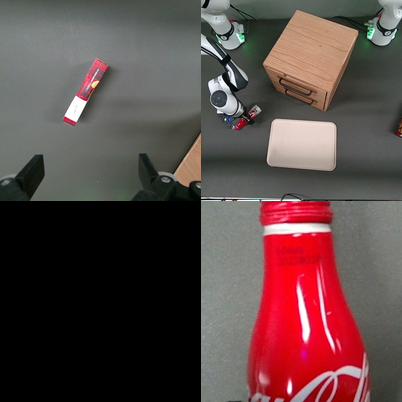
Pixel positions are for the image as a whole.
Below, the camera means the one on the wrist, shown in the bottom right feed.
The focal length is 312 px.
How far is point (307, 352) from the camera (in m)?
0.113
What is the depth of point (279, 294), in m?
0.116
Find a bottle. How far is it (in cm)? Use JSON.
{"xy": [303, 341], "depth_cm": 11.3}
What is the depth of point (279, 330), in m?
0.115
